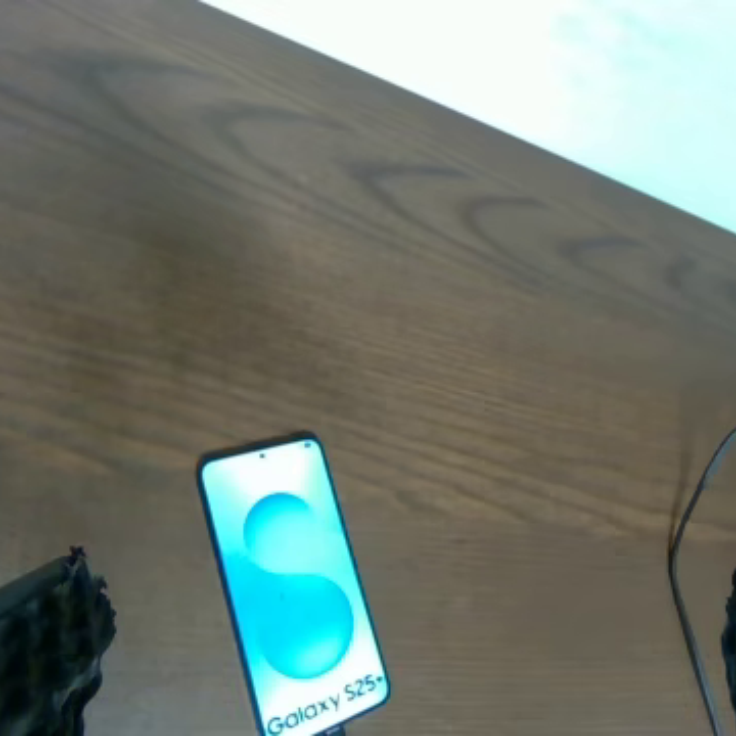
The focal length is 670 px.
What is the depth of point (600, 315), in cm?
58.5
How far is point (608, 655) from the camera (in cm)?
46.7
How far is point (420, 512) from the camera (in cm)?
43.3
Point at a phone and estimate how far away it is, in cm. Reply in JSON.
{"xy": [299, 610], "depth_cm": 36.6}
